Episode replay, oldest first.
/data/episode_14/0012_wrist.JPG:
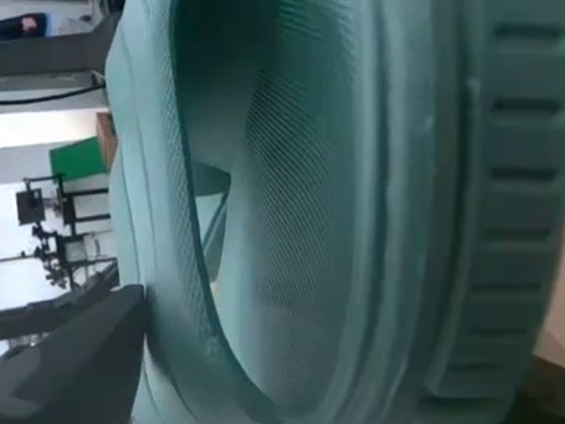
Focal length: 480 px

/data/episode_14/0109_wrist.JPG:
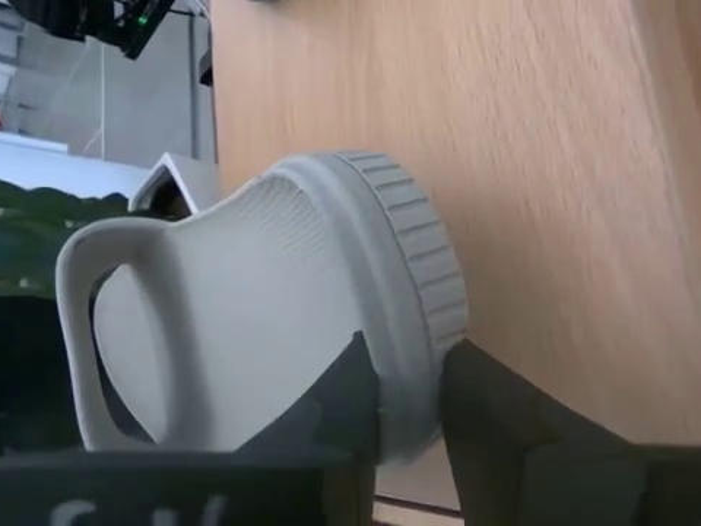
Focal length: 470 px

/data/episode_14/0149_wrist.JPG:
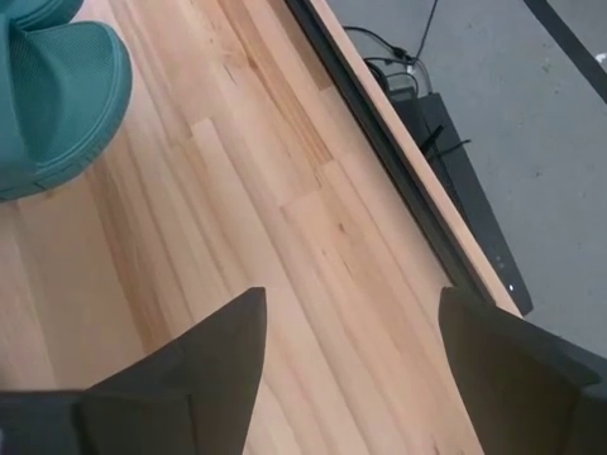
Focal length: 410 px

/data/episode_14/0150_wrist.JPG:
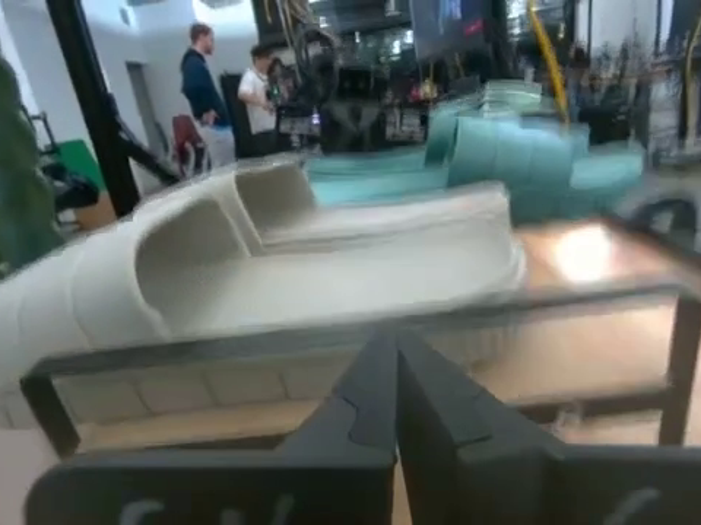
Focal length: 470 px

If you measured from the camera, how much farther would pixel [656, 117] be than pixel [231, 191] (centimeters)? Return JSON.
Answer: {"estimate_cm": 368.2}
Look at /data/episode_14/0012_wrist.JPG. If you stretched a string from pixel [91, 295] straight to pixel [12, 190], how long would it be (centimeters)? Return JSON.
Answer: {"estimate_cm": 571.8}
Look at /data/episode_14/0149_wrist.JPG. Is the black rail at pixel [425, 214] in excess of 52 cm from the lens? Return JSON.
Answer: {"estimate": false}
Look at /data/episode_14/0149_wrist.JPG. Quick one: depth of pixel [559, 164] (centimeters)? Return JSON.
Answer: {"estimate_cm": 131.5}
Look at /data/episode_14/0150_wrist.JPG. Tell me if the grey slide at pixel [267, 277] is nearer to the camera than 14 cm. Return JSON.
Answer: {"estimate": false}
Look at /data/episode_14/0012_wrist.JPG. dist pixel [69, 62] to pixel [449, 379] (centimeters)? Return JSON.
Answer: {"estimate_cm": 50.4}
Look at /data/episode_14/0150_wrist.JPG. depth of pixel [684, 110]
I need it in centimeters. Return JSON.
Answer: {"estimate_cm": 375.7}
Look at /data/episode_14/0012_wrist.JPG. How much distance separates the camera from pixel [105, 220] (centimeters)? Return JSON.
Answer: {"estimate_cm": 575.1}
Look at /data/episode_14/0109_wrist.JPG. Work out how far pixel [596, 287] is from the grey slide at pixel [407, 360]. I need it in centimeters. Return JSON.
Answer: {"estimate_cm": 5.3}
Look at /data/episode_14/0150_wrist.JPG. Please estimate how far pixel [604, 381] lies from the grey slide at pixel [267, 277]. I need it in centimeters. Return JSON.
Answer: {"estimate_cm": 13.6}
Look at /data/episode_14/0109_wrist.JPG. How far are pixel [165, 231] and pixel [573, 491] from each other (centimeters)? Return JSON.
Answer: {"estimate_cm": 15.9}
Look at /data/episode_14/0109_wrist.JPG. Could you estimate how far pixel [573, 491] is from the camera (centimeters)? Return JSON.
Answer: {"estimate_cm": 5.1}
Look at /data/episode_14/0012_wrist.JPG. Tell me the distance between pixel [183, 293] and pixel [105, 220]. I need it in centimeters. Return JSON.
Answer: {"estimate_cm": 607.3}
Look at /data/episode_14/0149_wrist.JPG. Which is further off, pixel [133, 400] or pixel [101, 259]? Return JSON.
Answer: {"estimate": "pixel [101, 259]"}
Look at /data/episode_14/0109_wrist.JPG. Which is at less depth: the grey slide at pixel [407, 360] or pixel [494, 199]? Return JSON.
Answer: {"estimate": "grey slide at pixel [407, 360]"}
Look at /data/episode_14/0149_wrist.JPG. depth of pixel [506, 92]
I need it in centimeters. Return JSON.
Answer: {"estimate_cm": 140.1}
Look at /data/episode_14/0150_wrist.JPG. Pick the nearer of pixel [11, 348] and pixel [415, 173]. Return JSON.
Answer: {"estimate": "pixel [11, 348]"}
